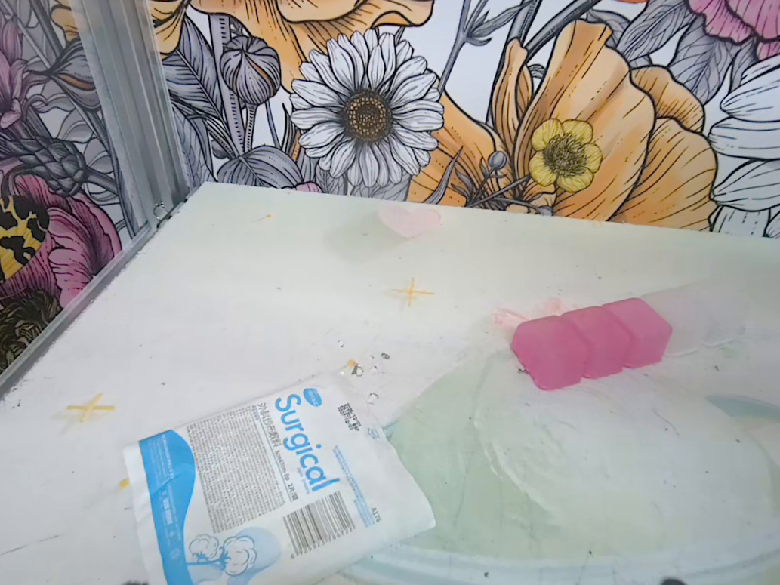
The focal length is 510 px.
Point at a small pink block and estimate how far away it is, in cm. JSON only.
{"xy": [649, 330], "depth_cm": 29.8}
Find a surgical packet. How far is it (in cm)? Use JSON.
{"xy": [277, 490], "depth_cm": 22.7}
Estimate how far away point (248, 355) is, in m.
0.298
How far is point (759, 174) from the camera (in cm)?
41.3
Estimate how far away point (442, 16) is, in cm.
38.1
